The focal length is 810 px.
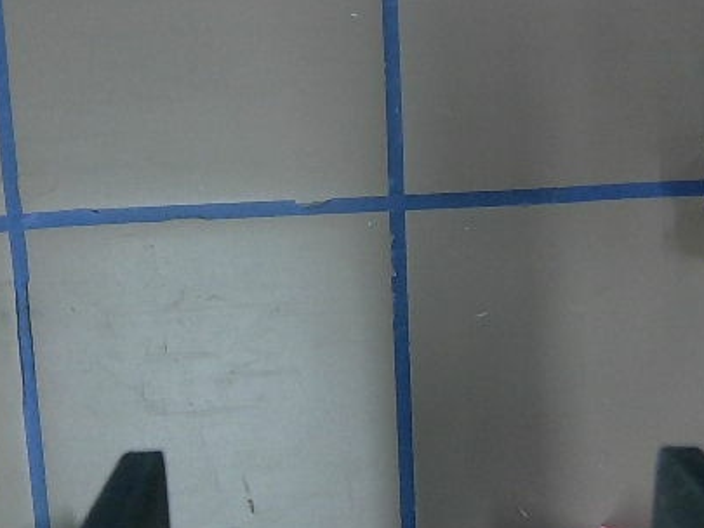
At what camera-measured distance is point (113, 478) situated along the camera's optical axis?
0.432 ft

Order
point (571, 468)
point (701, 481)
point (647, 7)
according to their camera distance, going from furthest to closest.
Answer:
point (571, 468), point (647, 7), point (701, 481)

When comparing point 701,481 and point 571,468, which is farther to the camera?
point 571,468

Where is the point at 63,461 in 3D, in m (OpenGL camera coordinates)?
(-0.186, -0.127, -0.524)

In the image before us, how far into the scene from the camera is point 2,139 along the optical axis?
500mm

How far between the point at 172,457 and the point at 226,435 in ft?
0.125

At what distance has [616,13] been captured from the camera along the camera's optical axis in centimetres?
49.5

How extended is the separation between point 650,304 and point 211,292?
0.913ft

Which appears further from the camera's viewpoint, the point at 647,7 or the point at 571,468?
the point at 571,468

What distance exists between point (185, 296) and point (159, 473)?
0.382 m

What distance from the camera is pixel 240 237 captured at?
0.508 m

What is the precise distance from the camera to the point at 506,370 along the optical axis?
1.705 ft

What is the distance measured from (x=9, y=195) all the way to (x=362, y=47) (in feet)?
0.775

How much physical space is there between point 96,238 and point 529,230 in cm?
27.0

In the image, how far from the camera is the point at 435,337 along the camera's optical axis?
1.696ft

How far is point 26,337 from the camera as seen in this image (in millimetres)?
514

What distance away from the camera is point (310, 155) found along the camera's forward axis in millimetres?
503

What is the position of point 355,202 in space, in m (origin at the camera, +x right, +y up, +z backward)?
(0.002, 0.038, -0.506)

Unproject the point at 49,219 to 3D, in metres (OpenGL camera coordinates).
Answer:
(-0.188, 0.028, -0.506)

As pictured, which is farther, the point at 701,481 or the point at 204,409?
the point at 204,409

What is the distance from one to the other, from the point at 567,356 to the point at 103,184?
31.1cm

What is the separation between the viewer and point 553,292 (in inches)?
20.25

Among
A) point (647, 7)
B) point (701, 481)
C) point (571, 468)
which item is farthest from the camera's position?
point (571, 468)
